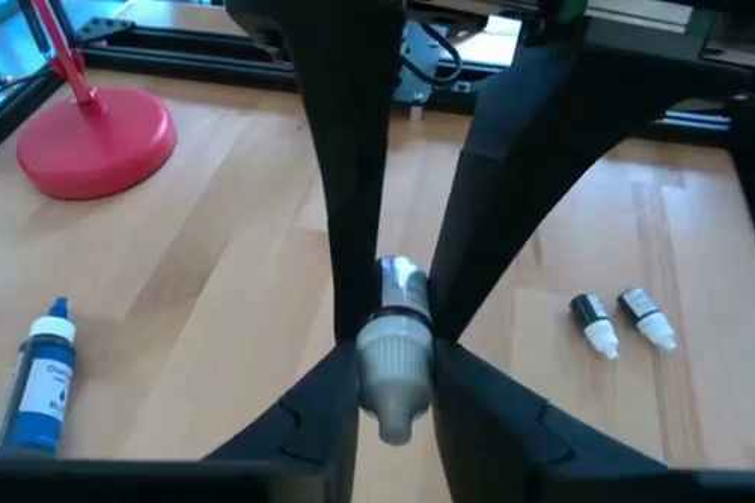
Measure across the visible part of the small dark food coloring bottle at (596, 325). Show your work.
Real size ≈ 4.7 cm
Edge pixels: (579, 295), (614, 357)
Apparent size = √((614 − 579)² + (357 − 295)²) = 71 px
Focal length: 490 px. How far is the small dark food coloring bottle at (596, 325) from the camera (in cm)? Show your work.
Distance = focal length × real size / apparent size = 490 × 4.7 / 71 = 32.4 cm
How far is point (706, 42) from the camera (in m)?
0.095
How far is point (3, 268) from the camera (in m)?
0.404
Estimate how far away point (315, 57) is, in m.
0.086
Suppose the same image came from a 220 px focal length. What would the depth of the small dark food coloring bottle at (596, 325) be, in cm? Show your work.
Distance = focal length × real size / apparent size = 220 × 4.7 / 71 = 14.6 cm
